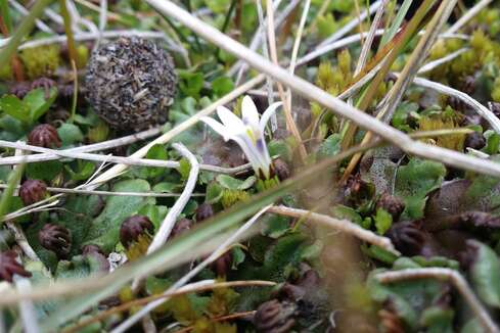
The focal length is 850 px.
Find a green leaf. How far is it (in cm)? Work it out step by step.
Pixel: (118, 212)
Edge pixels: (94, 243), (143, 180)
Apparent span = sqrt((143 - 94)^2 + (243 - 180)^2) = 80 px
True span ≈ 1.0 cm
Distance from the camera = focal length * true span / apparent span = 850 * 1.0 / 80 = 10.6 cm
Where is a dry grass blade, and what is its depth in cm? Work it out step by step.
Pixel: (337, 226)
Edge pixels: (270, 207), (398, 252)
Apparent span = sqrt((398 - 270)^2 + (252 - 207)^2) = 136 px
True span ≈ 1.5 cm
Distance from the camera = focal length * true span / apparent span = 850 * 1.5 / 136 = 9.4 cm
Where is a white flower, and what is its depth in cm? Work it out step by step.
Pixel: (246, 132)
Edge pixels: (223, 106), (269, 176)
Apparent span = sqrt((269 - 223)^2 + (176 - 106)^2) = 84 px
True span ≈ 1.0 cm
Distance from the camera = focal length * true span / apparent span = 850 * 1.0 / 84 = 10.1 cm
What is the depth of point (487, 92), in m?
0.127
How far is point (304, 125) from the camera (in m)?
0.116
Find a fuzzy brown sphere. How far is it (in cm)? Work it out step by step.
Pixel: (131, 84)
Edge pixels: (118, 40), (144, 129)
Apparent span = sqrt((144 - 118)^2 + (129 - 40)^2) = 93 px
True span ≈ 1.3 cm
Distance from the camera = focal length * true span / apparent span = 850 * 1.3 / 93 = 11.9 cm
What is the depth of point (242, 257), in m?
0.100
